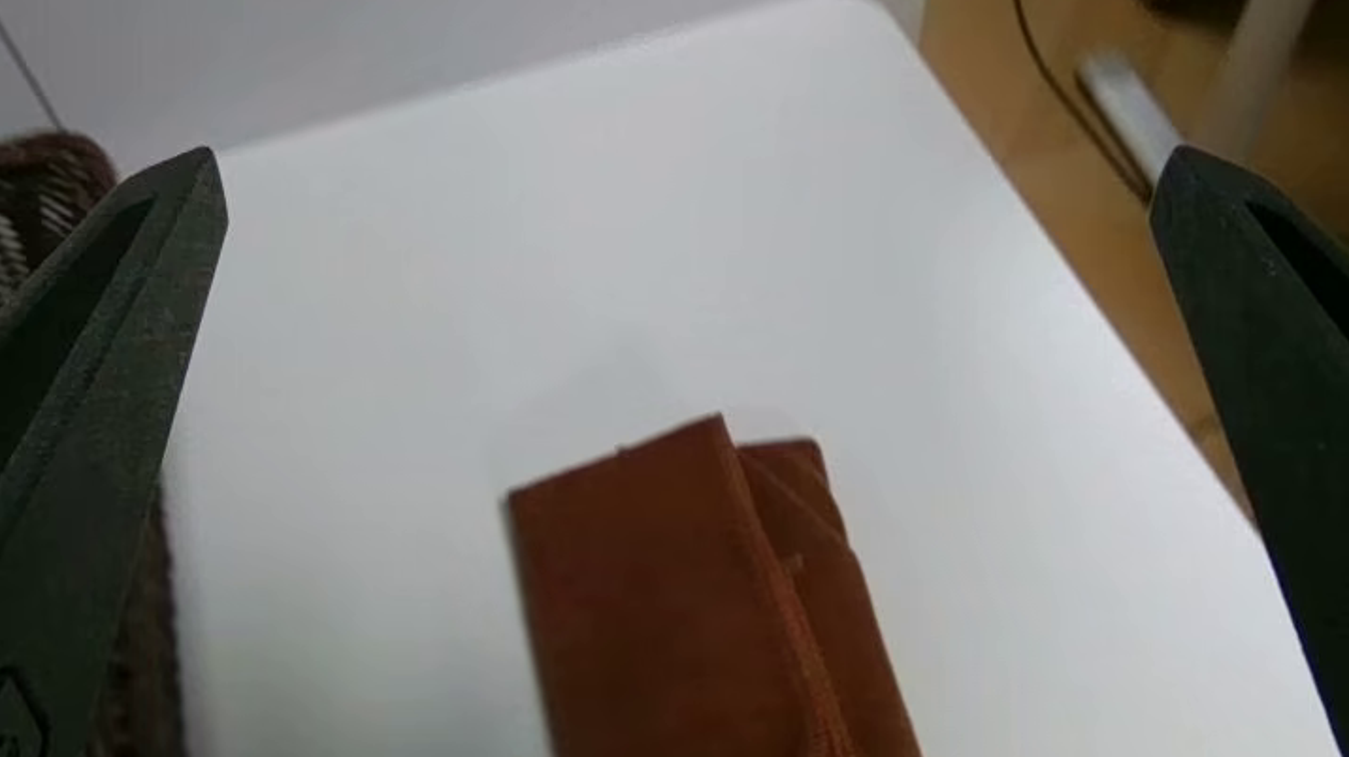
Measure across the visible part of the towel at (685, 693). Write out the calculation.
True size ≈ 11.3 cm
Edge pixels: (548, 731), (884, 639)
Apparent size = √((884 - 548)² + (731 - 639)²) = 348 px
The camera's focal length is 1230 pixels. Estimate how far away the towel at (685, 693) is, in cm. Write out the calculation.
Distance = focal length · true size / apparent size = 1230 · 11.3 / 348 = 39.9 cm
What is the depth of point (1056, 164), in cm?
136.9
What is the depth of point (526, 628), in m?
0.416
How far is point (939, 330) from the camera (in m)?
0.476
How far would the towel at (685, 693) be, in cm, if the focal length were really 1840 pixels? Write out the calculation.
Distance = focal length · true size / apparent size = 1840 · 11.3 / 348 = 59.7 cm
